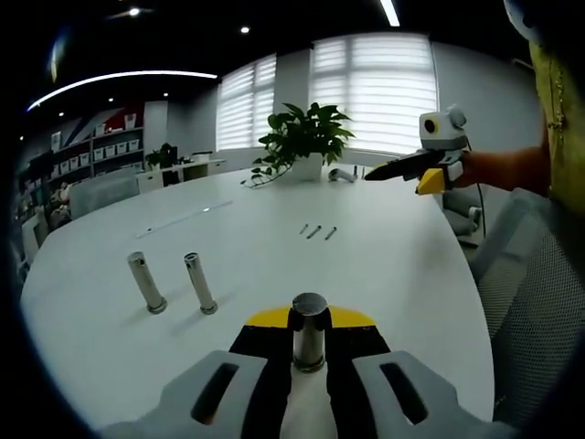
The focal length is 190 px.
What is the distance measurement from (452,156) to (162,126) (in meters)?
5.781

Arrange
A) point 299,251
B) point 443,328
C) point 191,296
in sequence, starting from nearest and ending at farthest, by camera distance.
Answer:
point 443,328 < point 191,296 < point 299,251

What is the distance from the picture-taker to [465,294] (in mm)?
171

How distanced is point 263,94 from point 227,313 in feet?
11.594

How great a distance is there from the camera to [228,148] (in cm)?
354.9

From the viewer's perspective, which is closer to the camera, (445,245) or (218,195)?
(445,245)

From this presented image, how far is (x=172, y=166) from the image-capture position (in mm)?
2644

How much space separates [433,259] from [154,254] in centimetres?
44.9

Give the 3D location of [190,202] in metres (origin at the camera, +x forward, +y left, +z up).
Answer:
(0.519, 0.358, 0.063)

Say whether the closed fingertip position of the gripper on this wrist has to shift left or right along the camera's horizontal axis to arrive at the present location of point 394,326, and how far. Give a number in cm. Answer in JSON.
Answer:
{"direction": "right", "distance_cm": 7.9}

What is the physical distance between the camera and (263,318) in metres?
0.088

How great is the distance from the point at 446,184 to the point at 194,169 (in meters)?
3.626

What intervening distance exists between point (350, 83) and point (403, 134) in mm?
968

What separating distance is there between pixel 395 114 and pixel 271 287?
2.417 metres

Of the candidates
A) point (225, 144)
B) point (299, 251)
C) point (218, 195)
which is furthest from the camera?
point (225, 144)

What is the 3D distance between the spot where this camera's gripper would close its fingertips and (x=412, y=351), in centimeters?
10.1

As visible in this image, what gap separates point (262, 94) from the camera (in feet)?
9.041

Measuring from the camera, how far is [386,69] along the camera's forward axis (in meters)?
1.684

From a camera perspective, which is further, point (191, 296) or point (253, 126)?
point (253, 126)

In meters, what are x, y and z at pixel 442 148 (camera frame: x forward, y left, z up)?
(0.231, -0.214, 0.117)

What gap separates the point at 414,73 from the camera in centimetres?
152.9

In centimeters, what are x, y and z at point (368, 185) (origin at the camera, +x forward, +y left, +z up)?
(83.0, -28.3, 17.1)

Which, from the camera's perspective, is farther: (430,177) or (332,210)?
(332,210)

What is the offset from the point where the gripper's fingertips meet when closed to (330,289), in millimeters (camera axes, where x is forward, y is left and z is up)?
(89, -23, -15)

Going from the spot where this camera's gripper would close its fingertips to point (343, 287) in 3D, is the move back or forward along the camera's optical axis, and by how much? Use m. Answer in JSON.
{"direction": "forward", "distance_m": 0.092}

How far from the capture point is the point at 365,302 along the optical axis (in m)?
0.183

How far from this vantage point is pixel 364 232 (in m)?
0.346
